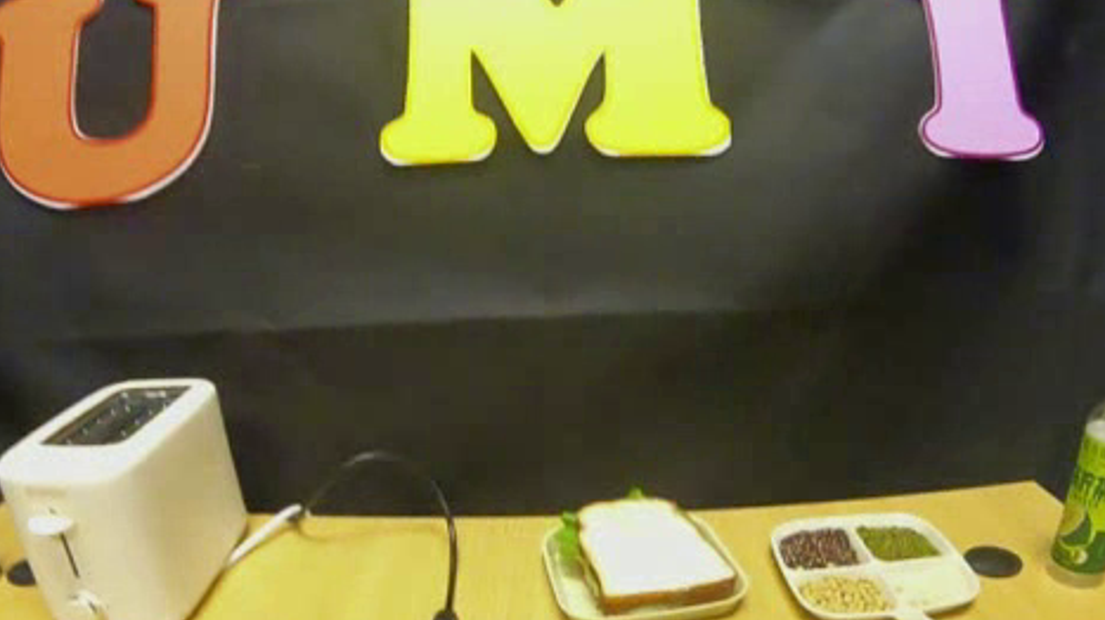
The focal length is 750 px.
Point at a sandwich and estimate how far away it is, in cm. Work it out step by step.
Location: (649, 564)
Endpoints: (578, 562), (714, 542)
Size in pixels = sqrt((714 - 578)^2 + (562 - 542)^2) = 137 px
Real size ≈ 10.3 cm
Depth = focal length * real size / size in pixels = 750 * 10.3 / 137 = 56.4 cm
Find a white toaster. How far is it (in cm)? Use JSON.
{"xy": [124, 493], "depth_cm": 43.1}
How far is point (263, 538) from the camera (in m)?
0.62
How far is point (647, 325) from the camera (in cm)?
72.7
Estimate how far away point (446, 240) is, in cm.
69.3
